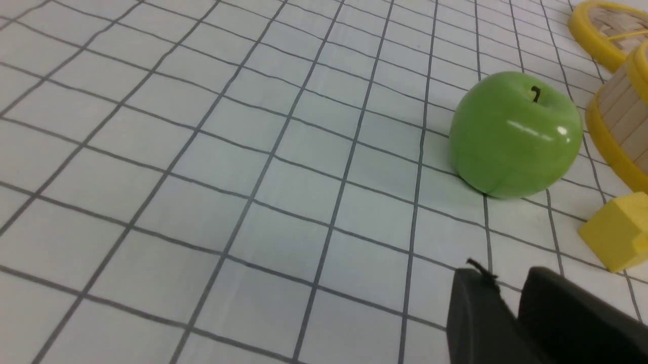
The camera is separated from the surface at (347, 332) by 22.1 centimeters.
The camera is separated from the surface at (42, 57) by 29.5 centimeters.
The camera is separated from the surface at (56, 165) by 24.4 centimeters.
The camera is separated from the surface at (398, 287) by 24.6 centimeters.
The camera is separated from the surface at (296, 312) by 22.2 centimeters.
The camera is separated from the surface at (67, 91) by 28.1 centimeters.
